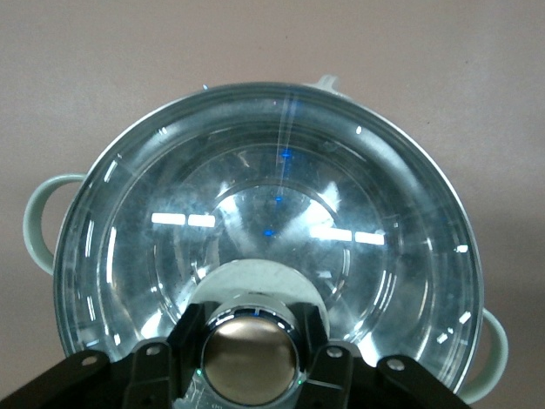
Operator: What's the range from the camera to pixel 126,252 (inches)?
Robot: Approximately 8.2 inches.
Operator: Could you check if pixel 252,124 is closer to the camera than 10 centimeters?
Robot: no
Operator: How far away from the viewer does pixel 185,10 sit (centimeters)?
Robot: 30.6 centimeters, roughly.
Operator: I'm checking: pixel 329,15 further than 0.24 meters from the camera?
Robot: yes
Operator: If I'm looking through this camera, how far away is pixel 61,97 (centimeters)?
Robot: 32.1 centimeters or so.
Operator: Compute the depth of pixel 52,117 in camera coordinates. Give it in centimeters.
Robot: It's about 32.4 centimeters away.
